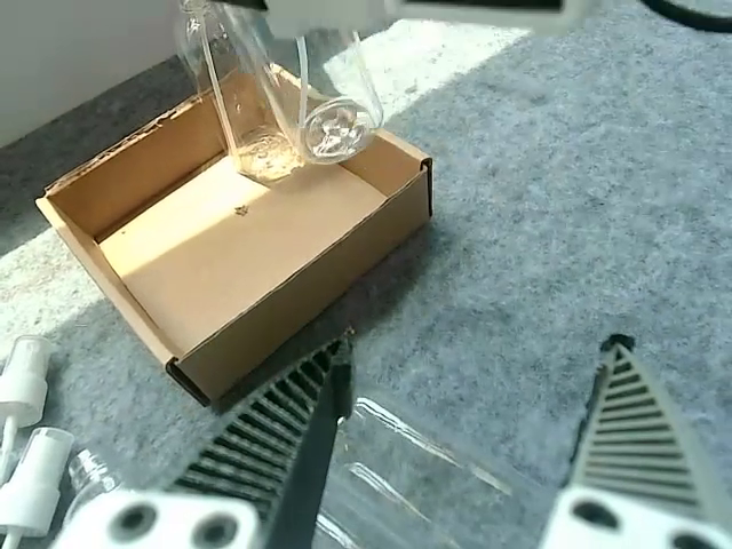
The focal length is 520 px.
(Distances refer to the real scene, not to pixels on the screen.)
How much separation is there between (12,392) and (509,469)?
21.9cm

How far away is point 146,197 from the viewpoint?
322mm

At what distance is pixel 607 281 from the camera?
9.52 inches

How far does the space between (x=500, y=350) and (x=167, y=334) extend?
163mm

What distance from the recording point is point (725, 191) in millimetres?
261

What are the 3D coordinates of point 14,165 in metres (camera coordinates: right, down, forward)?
(-0.255, -0.079, 0.376)

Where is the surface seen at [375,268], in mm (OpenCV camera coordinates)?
(5, -3, 268)

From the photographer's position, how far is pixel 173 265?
290 mm

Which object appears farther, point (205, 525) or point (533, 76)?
point (533, 76)

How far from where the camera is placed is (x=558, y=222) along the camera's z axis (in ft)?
0.87

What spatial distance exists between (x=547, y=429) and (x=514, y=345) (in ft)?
0.13

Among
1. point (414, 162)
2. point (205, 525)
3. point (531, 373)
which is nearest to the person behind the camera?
point (205, 525)

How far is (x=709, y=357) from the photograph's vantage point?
0.21m

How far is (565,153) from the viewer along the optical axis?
0.29 metres

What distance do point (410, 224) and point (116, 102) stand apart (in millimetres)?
277

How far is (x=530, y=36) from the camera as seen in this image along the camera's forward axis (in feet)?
1.20

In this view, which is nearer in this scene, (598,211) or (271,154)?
(598,211)

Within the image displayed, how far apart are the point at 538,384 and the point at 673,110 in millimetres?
194

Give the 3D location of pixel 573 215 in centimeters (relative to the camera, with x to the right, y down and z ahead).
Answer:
(10.7, -3.0, 26.7)

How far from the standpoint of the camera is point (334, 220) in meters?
0.29

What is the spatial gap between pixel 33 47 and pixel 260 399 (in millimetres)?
386

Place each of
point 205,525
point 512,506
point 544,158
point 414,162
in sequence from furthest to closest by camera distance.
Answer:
point 544,158, point 414,162, point 512,506, point 205,525

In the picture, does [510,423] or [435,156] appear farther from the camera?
[435,156]
